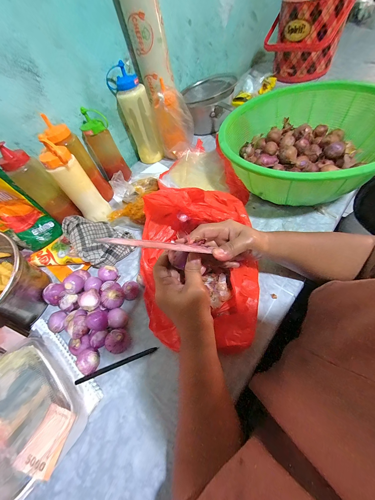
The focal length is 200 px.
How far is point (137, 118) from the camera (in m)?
0.559
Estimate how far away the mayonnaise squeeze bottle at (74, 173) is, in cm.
47.2
